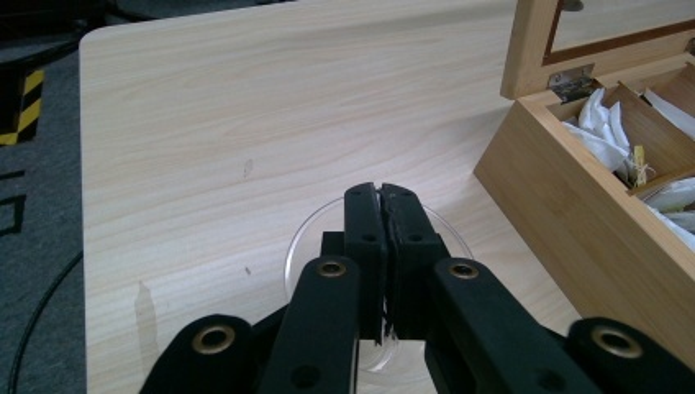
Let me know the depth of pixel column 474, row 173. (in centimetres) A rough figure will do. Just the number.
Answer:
28
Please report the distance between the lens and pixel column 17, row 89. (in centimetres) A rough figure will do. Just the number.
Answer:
118
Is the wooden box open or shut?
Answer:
The wooden box is open.
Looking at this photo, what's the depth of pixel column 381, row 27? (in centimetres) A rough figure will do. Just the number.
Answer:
39
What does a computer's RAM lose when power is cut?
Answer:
Its stored data
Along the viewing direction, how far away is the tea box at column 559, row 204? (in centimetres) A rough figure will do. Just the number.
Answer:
21
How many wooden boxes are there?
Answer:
Just one
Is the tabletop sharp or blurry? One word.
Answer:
Sharp
